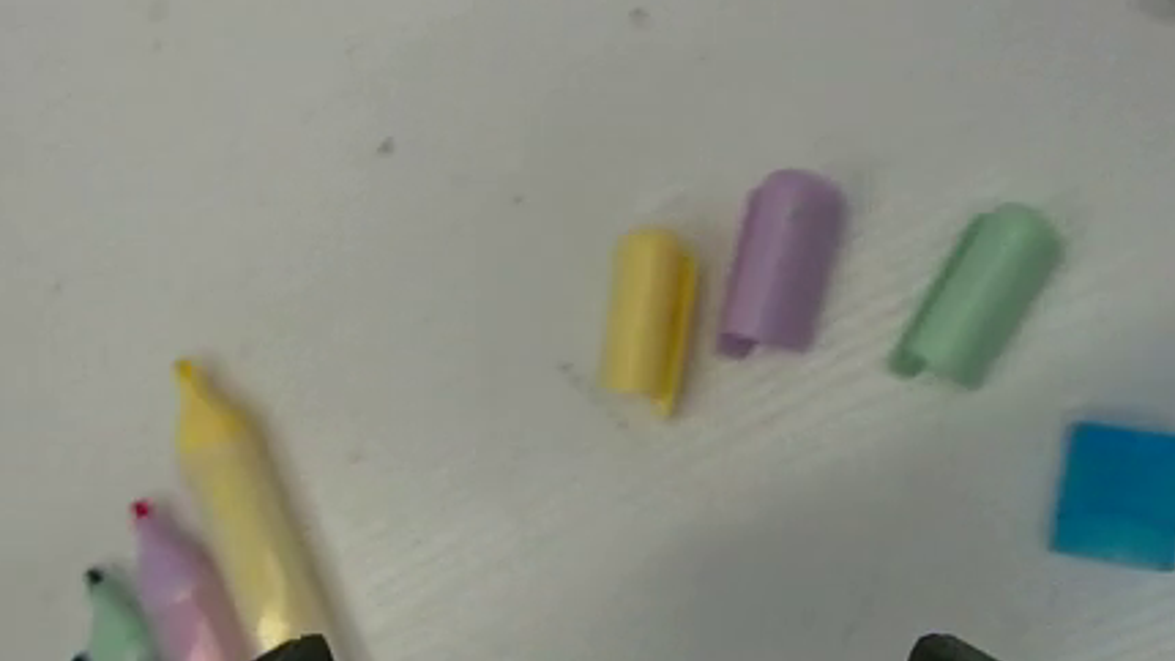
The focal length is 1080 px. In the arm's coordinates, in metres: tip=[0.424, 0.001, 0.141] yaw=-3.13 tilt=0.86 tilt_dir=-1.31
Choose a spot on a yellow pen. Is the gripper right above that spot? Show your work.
Yellow pen: at (228, 468)
Where the gripper would land: (764, 540)
Offset right in the picture ≈ -0.144 m
Offset up in the picture ≈ 0.017 m
Picture right, in the arm's axes = (cos(yaw), sin(yaw)) = (cos(-3.13), sin(-3.13)) = (-1.000, -0.012)
Picture up, in the arm's axes = (-sin(yaw), cos(yaw)) = (0.012, -1.000)
Move = offset right · picture right + offset up · picture up = -0.144 · (-1.000, -0.012) + 0.017 · (0.012, -1.000) = (0.144, -0.015) m
Target = tip + move = (0.424, 0.001) + (0.144, -0.015) = (0.568, -0.014) m
Distance to move = √(0.144² + (-0.015)²) = 0.145 m
Lined up (within 0.02 m)? 0.145 ≥ 0.02, so no
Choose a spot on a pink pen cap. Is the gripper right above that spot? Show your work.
Pink pen cap: at (791, 228)
Where the gripper would land: (764, 540)
Offset right in the picture ≈ 0.009 m
Offset up in the picture ≈ 0.073 m
Picture right, in the arm's axes = (cos(yaw), sin(yaw)) = (cos(-3.13), sin(-3.13)) = (-1.000, -0.012)
Picture up, in the arm's axes = (-sin(yaw), cos(yaw)) = (0.012, -1.000)
Move = offset right · picture right + offset up · picture up = 0.009 · (-1.000, -0.012) + 0.073 · (0.012, -1.000) = (-0.008, -0.073) m
Target = tip + move = (0.424, 0.001) + (-0.008, -0.073) = (0.416, -0.072) m
Distance to move = √((-0.008)² + (-0.073)²) = 0.073 m
Lined up (within 0.02 m)? 0.073 ≥ 0.02, so no
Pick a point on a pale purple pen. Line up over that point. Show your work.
Pale purple pen: at (184, 599)
Where the gripper would land: (764, 540)
Offset right in the picture ≈ -0.159 m
Offset up in the picture ≈ -0.020 m
Picture right, in the arm's axes = (cos(yaw), sin(yaw)) = (cos(-3.13), sin(-3.13)) = (-1.000, -0.012)
Picture up, in the arm's axes = (-sin(yaw), cos(yaw)) = (0.012, -1.000)
Move = offset right · picture right + offset up · picture up = -0.159 · (-1.000, -0.012) + (-0.020) · (0.012, -1.000) = (0.159, 0.022) m
Target = tip + move = (0.424, 0.001) + (0.159, 0.022) = (0.583, 0.023) m
Distance to move = √(0.159² + 0.022²) = 0.161 m
Lined up before the move (within 0.02 m)? 0.161 ≥ 0.02, so no
